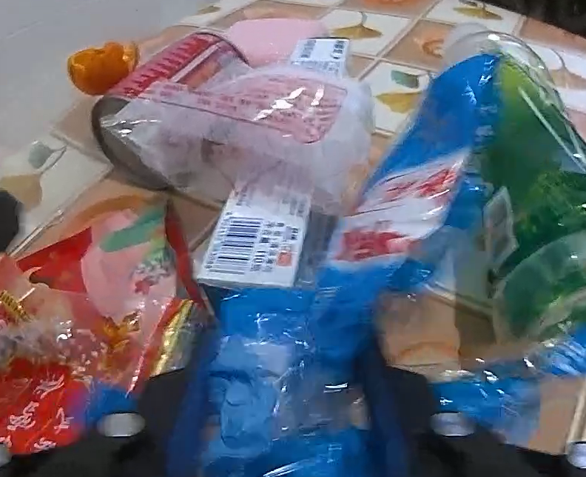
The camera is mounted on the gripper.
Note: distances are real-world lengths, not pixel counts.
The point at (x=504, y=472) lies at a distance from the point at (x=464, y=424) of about 15 millimetres.
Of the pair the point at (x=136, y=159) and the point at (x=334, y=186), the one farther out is the point at (x=136, y=159).
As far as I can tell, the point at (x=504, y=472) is 63 millimetres from the camera.
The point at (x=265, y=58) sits 304 millimetres from the camera.
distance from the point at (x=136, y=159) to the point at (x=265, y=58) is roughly 121 millimetres
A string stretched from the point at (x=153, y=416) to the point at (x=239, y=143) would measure 118 millimetres.
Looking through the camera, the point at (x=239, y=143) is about 175 millimetres away.
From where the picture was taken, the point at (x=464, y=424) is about 77 millimetres away.
